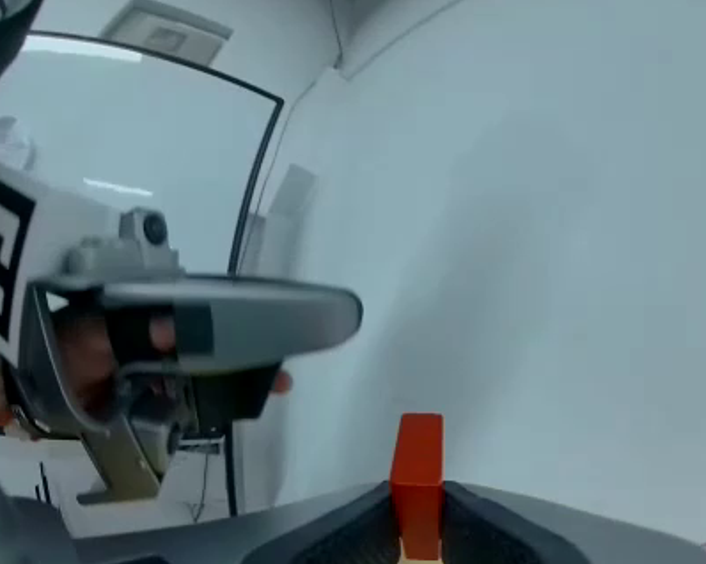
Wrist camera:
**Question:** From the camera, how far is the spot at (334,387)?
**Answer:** 23.4 inches.

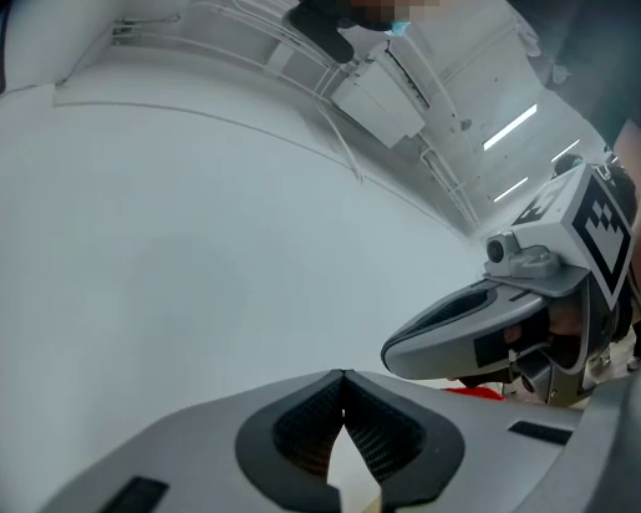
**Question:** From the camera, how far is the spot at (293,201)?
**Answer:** 26.6 inches.

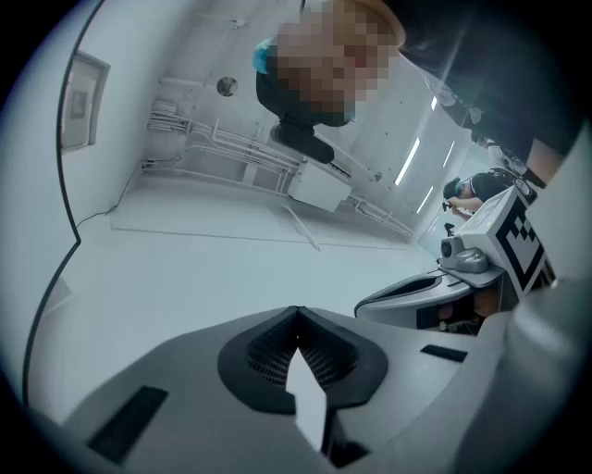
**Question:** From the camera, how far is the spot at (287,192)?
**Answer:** 79.1 inches.

